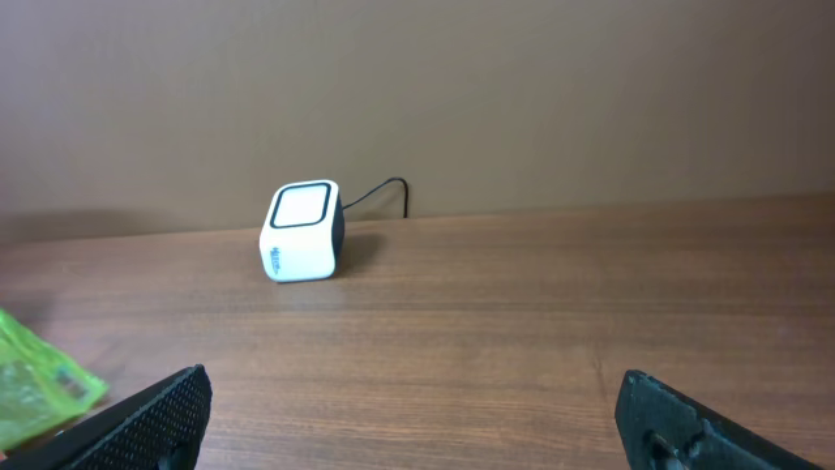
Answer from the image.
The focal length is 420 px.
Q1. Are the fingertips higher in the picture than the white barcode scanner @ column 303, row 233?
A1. no

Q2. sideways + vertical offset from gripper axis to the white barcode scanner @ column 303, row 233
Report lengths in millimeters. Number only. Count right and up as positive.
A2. [-132, -134]

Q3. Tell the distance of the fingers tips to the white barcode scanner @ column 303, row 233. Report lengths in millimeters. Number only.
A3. 423

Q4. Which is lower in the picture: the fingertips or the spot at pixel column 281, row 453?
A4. the spot at pixel column 281, row 453

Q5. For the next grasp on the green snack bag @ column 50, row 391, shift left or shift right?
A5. left

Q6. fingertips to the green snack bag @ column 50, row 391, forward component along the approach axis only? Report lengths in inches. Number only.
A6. 7.6

